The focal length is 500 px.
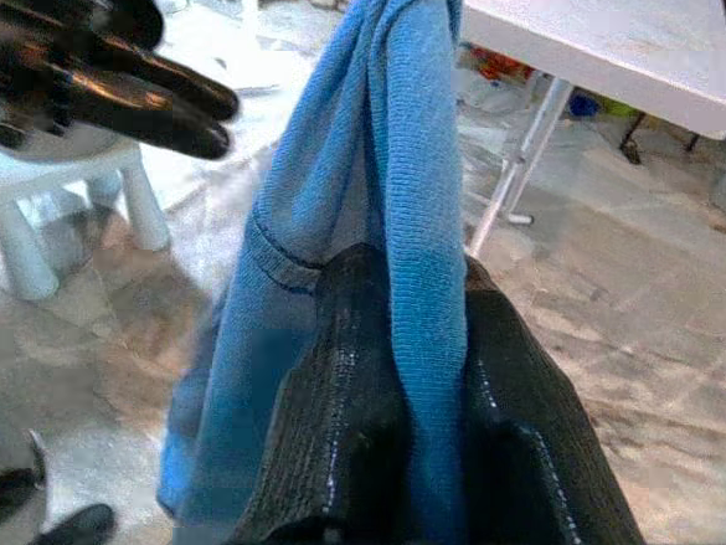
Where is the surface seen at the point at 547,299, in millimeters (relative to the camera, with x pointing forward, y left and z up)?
(1280, -470, -69)

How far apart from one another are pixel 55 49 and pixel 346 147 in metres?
0.179

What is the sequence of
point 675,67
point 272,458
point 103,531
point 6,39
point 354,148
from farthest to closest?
point 103,531 > point 675,67 > point 6,39 > point 354,148 > point 272,458

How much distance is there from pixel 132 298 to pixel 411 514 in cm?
114.5

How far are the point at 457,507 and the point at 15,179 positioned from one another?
106.7 cm

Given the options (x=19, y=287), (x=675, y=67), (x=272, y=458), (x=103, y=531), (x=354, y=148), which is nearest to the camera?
(x=272, y=458)

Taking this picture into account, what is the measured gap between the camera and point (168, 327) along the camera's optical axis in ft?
3.476

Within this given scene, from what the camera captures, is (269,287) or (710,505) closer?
(269,287)

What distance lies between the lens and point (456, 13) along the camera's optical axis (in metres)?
0.083

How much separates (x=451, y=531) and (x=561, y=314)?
1289mm

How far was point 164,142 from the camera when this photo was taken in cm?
22.1

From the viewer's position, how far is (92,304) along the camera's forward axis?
3.500 ft

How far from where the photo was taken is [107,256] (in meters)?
1.155

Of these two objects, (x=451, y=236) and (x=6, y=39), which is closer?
(x=451, y=236)

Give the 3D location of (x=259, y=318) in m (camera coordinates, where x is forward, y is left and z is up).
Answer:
(0.103, 0.021, -0.009)

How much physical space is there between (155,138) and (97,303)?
98.0cm

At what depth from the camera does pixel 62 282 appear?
1.095m

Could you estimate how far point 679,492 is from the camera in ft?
3.256

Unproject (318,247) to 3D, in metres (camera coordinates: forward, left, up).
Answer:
(0.097, 0.009, 0.005)

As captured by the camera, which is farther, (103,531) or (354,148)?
(103,531)

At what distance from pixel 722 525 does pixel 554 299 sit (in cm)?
55.8

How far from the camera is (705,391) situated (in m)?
1.170

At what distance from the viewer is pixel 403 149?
0.067m
